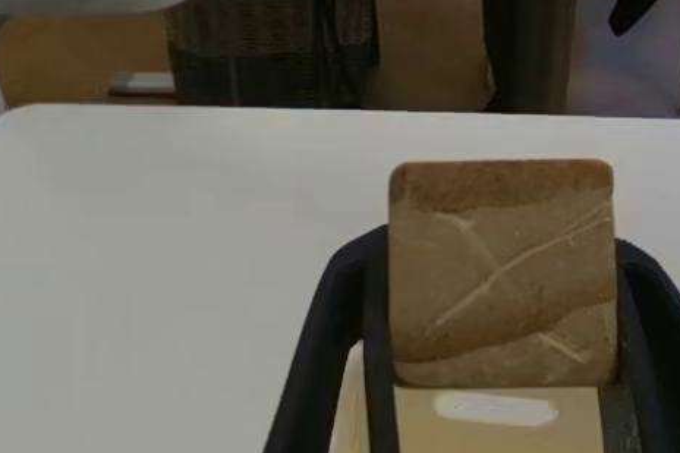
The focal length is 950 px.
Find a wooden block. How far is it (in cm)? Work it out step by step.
Pixel: (501, 225)
Edge pixels: (388, 276), (614, 272)
Apparent size = √((614 − 388)² + (276 − 272)²) = 226 px
True size ≈ 2.6 cm
Depth = focal length × true size / apparent size = 950 × 2.6 / 226 = 10.9 cm
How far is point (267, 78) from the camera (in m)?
1.345
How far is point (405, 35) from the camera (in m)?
2.020
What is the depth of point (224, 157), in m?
0.611
